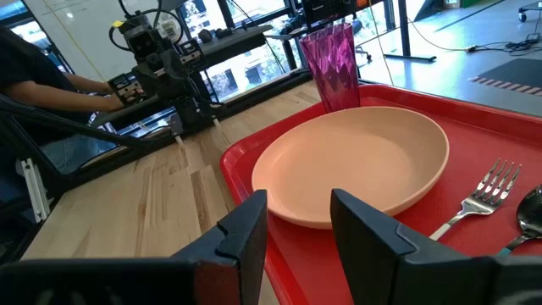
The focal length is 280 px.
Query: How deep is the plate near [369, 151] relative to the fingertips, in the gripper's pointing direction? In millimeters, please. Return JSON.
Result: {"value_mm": 286}
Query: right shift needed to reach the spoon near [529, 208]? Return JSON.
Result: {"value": true}
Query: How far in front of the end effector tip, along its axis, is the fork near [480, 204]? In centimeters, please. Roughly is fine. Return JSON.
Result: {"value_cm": 14}
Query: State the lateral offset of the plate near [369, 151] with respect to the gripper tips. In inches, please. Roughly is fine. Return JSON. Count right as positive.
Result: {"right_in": 5}
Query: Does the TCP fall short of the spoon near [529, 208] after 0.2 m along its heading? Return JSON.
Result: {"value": false}
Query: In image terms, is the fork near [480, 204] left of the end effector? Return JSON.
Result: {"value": false}
